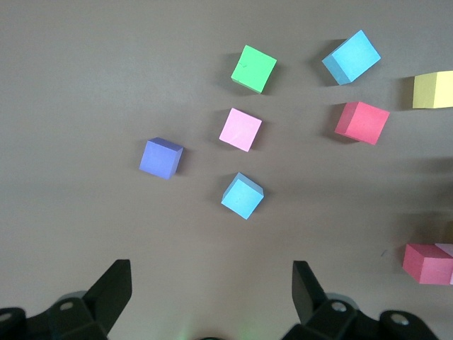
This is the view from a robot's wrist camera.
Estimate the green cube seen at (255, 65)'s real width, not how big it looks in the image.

5.8 cm.

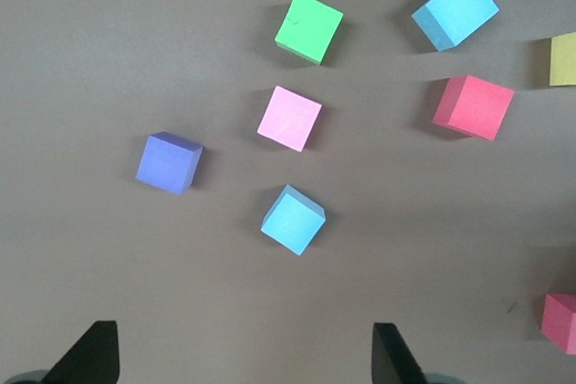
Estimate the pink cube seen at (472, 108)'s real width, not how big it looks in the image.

7.5 cm.

